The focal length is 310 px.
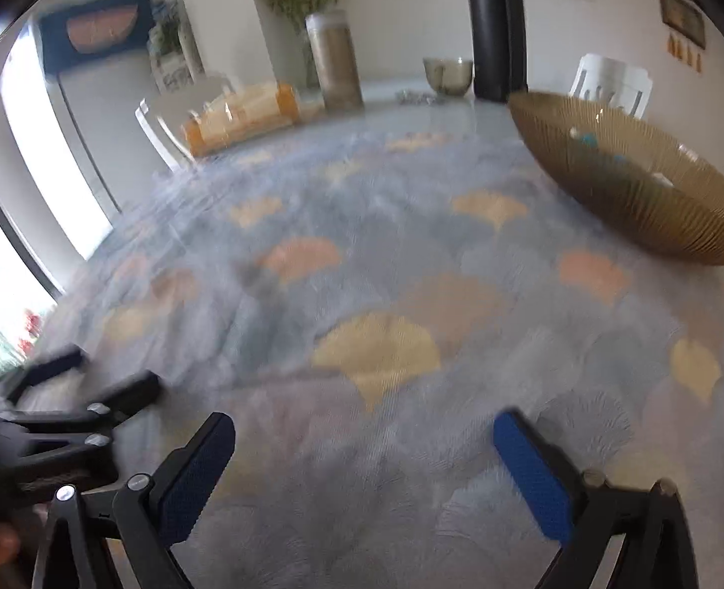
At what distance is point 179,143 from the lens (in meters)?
0.586

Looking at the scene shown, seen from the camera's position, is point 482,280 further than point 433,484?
Yes

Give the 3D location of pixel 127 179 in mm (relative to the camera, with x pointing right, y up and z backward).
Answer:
(-836, 442, -822)

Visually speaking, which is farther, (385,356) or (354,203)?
(354,203)

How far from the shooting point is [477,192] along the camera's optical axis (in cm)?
22.7

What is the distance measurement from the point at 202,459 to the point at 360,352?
0.276ft

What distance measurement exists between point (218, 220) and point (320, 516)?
0.834 ft

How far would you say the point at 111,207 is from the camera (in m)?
0.791

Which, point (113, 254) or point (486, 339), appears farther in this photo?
point (113, 254)

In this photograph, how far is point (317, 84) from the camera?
846 millimetres

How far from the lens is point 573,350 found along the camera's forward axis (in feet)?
0.401

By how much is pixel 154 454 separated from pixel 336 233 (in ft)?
0.581

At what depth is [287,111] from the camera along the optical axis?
1.403 ft

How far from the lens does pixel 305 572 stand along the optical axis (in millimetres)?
77

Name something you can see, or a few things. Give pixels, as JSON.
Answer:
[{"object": "ribbed amber bowl", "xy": [628, 171]}]

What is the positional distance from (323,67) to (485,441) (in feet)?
1.849

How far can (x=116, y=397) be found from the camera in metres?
0.106

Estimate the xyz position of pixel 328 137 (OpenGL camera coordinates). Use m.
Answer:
(-0.045, 0.215, -0.381)
